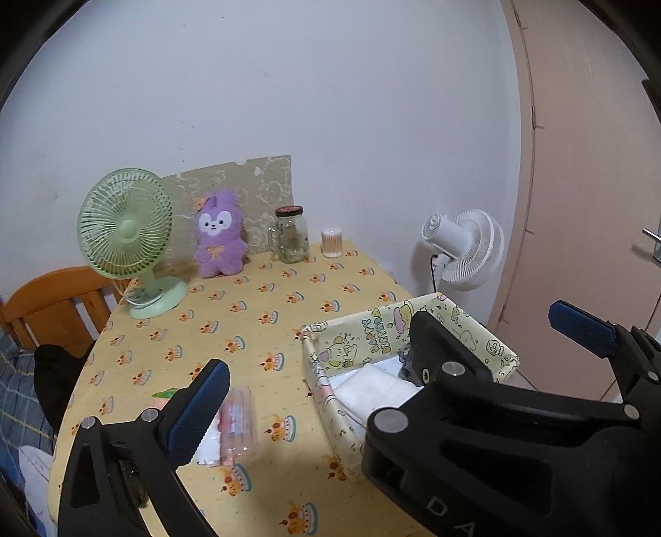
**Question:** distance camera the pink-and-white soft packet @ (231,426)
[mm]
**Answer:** 241

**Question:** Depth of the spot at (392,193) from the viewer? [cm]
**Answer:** 79.4

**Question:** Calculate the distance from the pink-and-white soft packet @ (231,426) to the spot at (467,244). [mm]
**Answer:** 798

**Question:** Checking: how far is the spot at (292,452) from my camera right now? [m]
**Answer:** 0.240

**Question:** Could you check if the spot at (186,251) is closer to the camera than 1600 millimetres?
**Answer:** yes

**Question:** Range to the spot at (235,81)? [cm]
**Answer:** 47.7

